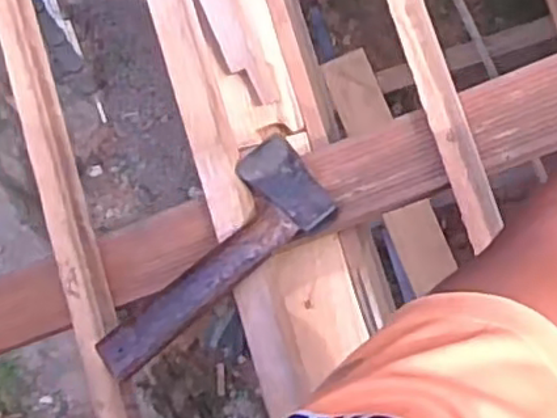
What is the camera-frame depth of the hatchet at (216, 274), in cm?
65.6
